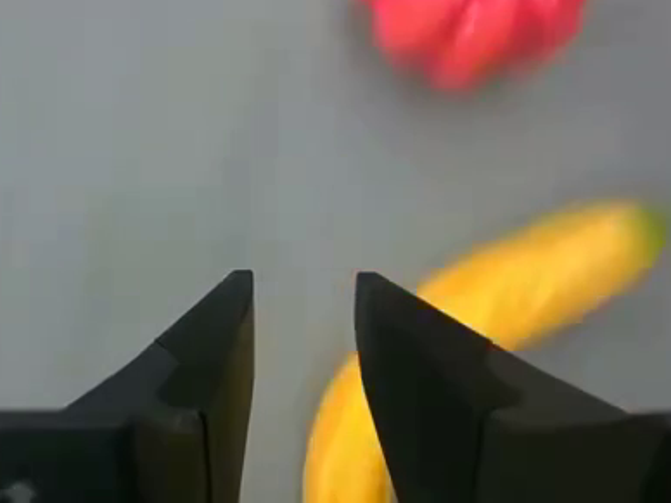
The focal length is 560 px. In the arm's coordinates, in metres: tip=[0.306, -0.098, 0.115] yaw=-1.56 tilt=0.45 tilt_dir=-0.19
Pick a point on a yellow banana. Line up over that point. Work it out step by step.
Yellow banana: at (511, 296)
Where the gripper would land: (257, 273)
Error right in the image: about 0.082 m
Error up in the image: about -0.007 m
Image right, in the arm's axes = (cos(yaw), sin(yaw)) = (cos(-1.56), sin(-1.56)) = (0.011, -1.000)
Image up, in the arm's axes = (-sin(yaw), cos(yaw)) = (1.000, 0.011)
Move = error right * image right + error up * image up = 0.082 * (0.011, -1.000) + (-0.007) * (1.000, 0.011) = (-0.006, -0.082) m
Target = tip + move = (0.306, -0.098) + (-0.006, -0.082) = (0.300, -0.180) m
Distance to move = sqrt((-0.006)^2 + (-0.082)^2) = 0.082 m
Lined up already (within 0.02 m)? 0.082 >= 0.02, so no
